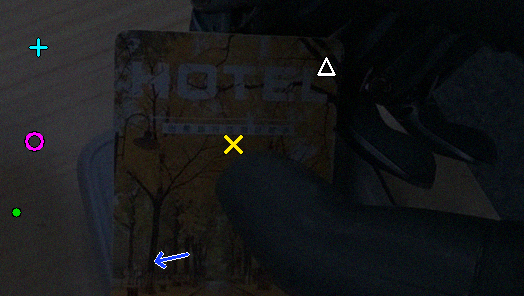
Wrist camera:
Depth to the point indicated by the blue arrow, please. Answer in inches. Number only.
5.0
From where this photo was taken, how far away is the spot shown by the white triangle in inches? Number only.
4.9
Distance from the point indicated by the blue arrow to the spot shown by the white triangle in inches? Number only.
2.6
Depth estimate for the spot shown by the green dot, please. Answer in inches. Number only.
8.0
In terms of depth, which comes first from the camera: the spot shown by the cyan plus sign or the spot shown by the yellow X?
spot shown by the yellow X
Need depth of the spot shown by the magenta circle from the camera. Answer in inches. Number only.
8.3
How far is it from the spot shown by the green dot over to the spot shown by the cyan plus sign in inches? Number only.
3.1
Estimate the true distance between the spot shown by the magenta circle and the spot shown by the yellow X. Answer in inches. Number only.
5.0
